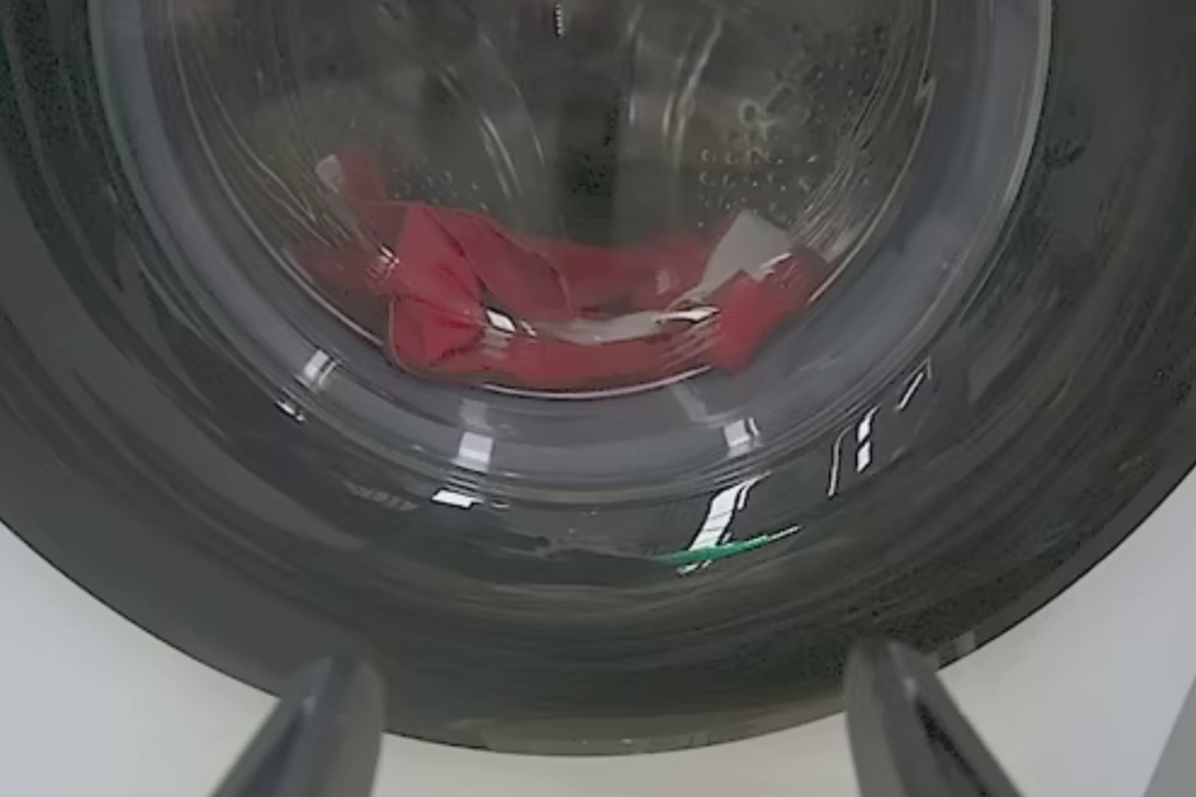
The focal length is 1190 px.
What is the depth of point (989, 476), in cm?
38.9
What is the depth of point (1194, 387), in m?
0.38
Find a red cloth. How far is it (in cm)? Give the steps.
Location: (440, 264)
Opposite edges: (342, 251), (759, 345)
Size in the image = sqrt((759 - 342)^2 + (345 - 251)^2) = 427 px
Actual size ≈ 15.8 cm
Depth = focal length * actual size / size in the image = 1190 * 15.8 / 427 = 44.0 cm
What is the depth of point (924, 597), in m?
0.40
